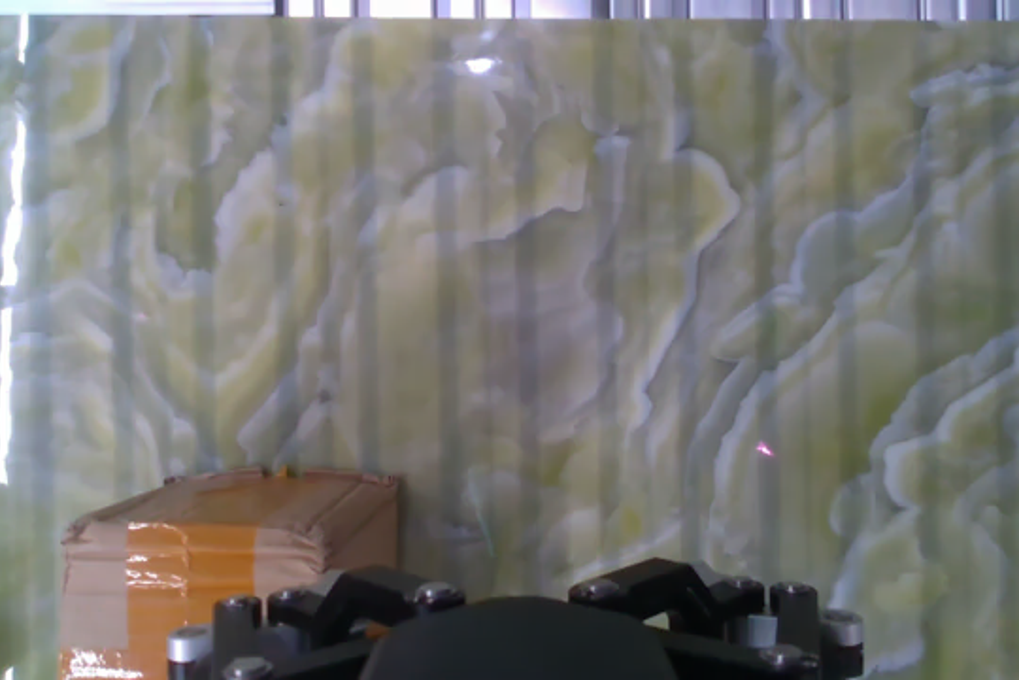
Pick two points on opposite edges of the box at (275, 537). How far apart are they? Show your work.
Real size ≈ 14.7 cm
Endpoints: (61, 622), (398, 489)
Size in the image = sqrt((398 - 61)^2 + (622 - 489)^2) = 362 px
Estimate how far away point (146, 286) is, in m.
0.413
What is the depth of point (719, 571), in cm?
41.8
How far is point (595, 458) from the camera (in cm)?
41.7
